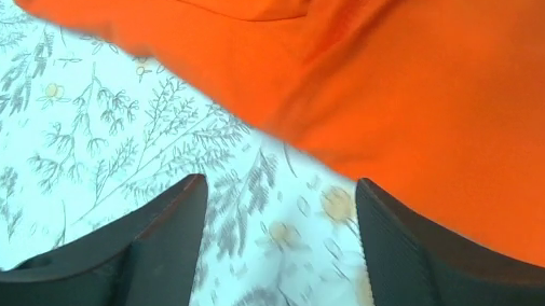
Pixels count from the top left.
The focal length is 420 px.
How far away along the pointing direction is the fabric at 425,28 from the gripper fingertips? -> The approach-axis offset between the TCP and the fabric at 425,28 is 0.109 m.
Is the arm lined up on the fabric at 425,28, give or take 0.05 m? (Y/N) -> N.
